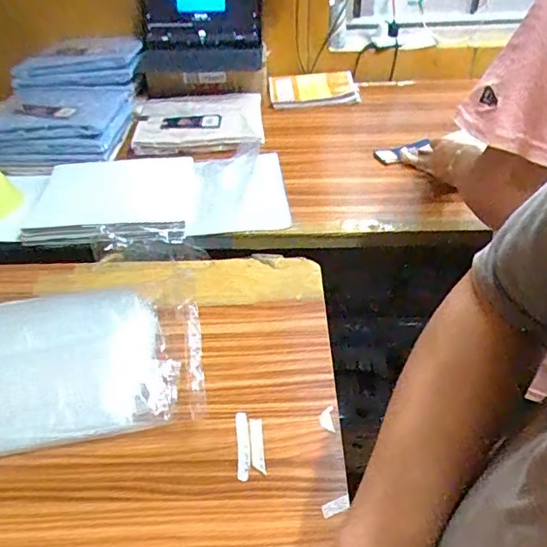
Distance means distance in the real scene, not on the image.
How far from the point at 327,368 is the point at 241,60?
830 mm

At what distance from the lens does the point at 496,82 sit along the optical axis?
0.522m

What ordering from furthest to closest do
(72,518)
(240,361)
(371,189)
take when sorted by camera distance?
(371,189)
(240,361)
(72,518)

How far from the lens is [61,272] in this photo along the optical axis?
747mm

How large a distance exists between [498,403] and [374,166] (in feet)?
2.235

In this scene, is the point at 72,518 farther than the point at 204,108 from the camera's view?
No

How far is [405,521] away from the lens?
1.148 ft

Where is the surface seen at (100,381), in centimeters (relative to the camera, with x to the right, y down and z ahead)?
(-19.4, 12.2, 57.8)

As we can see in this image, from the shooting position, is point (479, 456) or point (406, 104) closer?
point (479, 456)

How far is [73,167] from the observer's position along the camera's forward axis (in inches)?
36.62

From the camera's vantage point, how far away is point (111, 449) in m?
0.541

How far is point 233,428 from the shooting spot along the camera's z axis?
1.830 ft

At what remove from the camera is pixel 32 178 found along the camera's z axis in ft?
3.069

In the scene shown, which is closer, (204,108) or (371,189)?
(371,189)

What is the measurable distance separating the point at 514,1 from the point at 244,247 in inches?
38.45

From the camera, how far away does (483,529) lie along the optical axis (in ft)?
1.002

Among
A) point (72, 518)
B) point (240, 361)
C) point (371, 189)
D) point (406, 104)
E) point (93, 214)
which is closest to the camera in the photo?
point (72, 518)

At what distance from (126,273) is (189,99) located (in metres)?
0.493

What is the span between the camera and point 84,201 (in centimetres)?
102.5

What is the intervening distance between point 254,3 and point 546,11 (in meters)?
0.977

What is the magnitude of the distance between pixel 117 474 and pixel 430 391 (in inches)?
13.07

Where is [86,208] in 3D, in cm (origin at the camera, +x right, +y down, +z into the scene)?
(-37.9, -13.1, 104.3)

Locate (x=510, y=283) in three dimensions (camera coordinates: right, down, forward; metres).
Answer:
(0.167, 0.007, 0.362)
